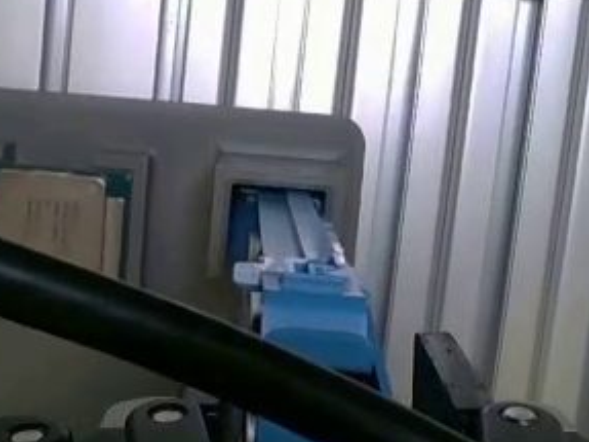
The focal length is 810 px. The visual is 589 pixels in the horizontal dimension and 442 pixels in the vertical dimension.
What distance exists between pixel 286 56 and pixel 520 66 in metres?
0.080

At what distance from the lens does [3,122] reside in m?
0.264

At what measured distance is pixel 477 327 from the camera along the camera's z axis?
0.291 metres

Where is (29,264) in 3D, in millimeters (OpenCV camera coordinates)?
(-25, 4, 76)

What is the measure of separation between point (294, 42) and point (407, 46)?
0.126 ft

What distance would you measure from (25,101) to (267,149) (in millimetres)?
83

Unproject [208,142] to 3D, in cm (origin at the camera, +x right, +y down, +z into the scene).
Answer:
(-2.9, -2.6, 26.7)

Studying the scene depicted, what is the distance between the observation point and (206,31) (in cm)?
26.8

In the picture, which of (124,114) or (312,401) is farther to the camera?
(124,114)

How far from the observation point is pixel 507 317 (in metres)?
0.290

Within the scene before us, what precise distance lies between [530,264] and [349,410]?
21.6 cm

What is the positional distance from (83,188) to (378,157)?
0.100 meters

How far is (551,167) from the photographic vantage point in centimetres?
28.2

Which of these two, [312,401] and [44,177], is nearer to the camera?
[312,401]

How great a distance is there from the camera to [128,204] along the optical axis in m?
0.261

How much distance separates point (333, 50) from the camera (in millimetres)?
272

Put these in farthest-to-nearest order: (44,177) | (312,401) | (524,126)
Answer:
1. (524,126)
2. (44,177)
3. (312,401)

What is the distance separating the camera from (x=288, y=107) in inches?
10.79

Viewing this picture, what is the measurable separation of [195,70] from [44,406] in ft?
0.415

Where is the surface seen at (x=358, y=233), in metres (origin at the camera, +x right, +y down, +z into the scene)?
(0.022, 0.004, 0.282)

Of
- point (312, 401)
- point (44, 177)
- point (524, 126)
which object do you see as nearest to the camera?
point (312, 401)

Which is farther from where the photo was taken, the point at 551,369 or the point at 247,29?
the point at 551,369

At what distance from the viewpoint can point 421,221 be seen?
283 millimetres
